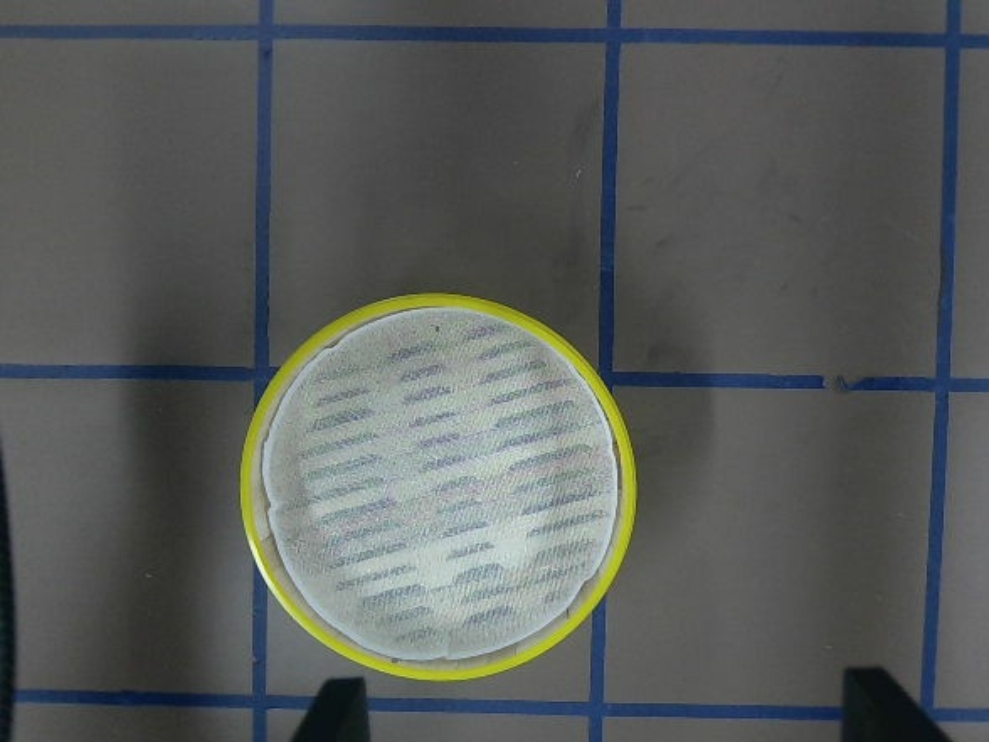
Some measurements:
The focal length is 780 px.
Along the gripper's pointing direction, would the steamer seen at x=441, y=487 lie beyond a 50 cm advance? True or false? false
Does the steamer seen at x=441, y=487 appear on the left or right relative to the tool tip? left
